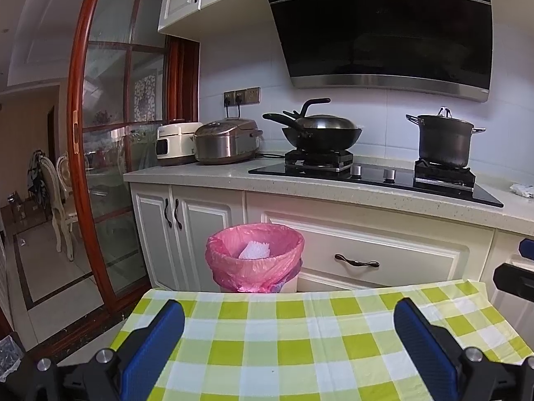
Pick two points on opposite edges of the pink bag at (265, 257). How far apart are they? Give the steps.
Real size ≈ 22.8 cm
Edges: (205, 257), (300, 257)
Apparent size = 300 − 205 = 95 px
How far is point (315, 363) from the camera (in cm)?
36.1
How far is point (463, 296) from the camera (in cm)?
49.5
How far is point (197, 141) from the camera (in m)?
1.076
